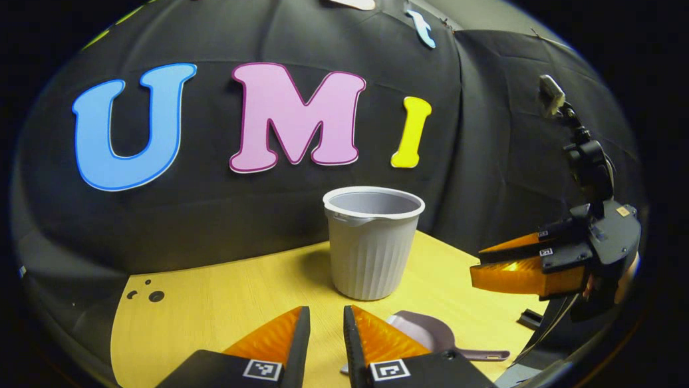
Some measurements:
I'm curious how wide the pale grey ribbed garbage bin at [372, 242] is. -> 181 mm
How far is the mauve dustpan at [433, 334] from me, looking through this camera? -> 332 mm
